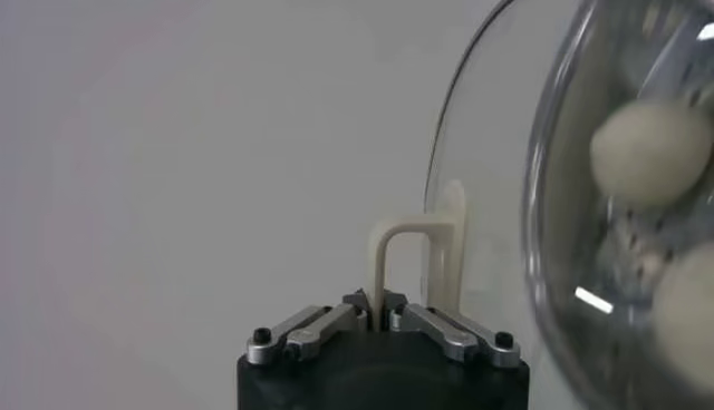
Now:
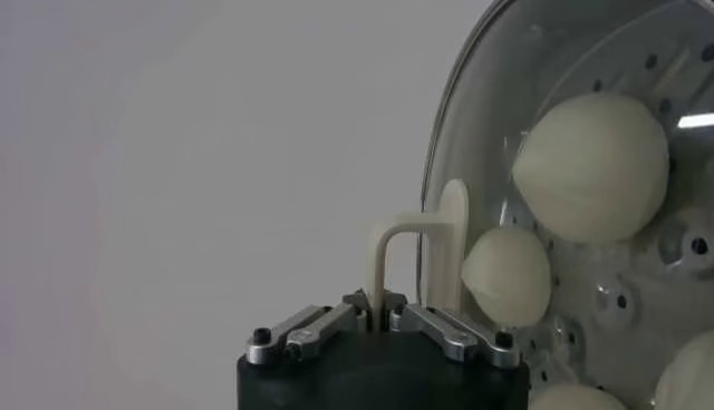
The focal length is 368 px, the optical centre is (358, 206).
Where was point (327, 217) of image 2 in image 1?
[410, 115]
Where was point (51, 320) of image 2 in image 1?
[136, 177]
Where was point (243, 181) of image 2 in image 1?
[332, 63]
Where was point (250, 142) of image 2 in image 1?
[345, 21]
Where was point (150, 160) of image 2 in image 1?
[241, 28]
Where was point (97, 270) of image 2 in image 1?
[180, 135]
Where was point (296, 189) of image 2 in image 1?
[383, 81]
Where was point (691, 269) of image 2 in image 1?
out of view
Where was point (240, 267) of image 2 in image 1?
[315, 154]
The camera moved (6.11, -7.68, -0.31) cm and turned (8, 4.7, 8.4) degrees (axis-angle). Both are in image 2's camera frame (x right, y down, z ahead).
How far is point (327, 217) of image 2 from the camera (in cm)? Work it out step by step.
Match in image 1: (410, 115)
Lens distortion: small
With the camera's turn undone = (410, 115) rotated by (-8, -4.7, -8.4) degrees = (369, 164)
Parallax in y = 164 − 217 = -53 px
Pixels from centre = 164 − 206 = -42 px
Depth = (focal length × move down − pixels from centre × move ahead) ÷ parallax = (368 × (-7.68) − (-42) × (-0.31)) ÷ (-53) = (-2826.24 − 13.02) ÷ (-53) = -2839.26 ÷ (-53) = 53.6 cm
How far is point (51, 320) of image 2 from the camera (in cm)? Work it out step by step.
Match in image 1: (136, 177)
Lens distortion: small
With the camera's turn undone = (136, 177) rotated by (-8, -4.7, -8.4) degrees = (93, 265)
Parallax in y = 265 − 320 = -55 px
Pixels from centre = 265 − 206 = 59 px
Depth = (focal length × move down − pixels from centre × move ahead) ÷ parallax = (368 × (-7.68) − 59 × (-0.31)) ÷ (-55) = (-2826.24 − (-18.29)) ÷ (-55) = -2807.95 ÷ (-55) = 51.1 cm
